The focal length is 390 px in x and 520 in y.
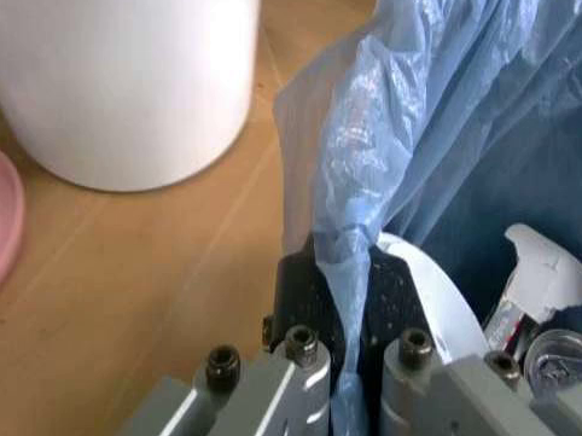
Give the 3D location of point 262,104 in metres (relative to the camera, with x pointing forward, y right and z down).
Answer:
(0.622, -0.043, -0.133)

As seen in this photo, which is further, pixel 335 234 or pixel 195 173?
pixel 195 173

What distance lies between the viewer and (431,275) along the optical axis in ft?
0.686

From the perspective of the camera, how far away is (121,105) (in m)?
0.419

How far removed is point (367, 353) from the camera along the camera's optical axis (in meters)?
0.099

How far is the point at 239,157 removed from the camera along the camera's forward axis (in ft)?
1.846

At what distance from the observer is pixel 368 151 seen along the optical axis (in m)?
0.104

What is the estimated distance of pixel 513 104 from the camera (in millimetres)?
171

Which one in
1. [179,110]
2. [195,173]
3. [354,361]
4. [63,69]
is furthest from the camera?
[195,173]

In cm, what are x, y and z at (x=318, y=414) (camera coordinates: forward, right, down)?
(9.3, 0.7, 3.6)

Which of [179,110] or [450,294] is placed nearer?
[450,294]

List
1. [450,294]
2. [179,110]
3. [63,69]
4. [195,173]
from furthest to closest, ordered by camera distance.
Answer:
[195,173]
[179,110]
[63,69]
[450,294]

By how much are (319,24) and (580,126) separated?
625 millimetres

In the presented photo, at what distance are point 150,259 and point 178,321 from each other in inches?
2.78

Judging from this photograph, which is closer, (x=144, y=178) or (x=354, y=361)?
(x=354, y=361)

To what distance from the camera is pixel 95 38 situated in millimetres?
371

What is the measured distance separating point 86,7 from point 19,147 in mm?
235

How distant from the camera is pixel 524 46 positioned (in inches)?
5.87

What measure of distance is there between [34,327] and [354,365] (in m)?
0.419

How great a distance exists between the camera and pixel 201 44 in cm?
41.7

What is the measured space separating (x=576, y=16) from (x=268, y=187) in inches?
16.79

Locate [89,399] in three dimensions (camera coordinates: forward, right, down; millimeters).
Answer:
(382, -197, 134)

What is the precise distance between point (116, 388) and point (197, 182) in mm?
219
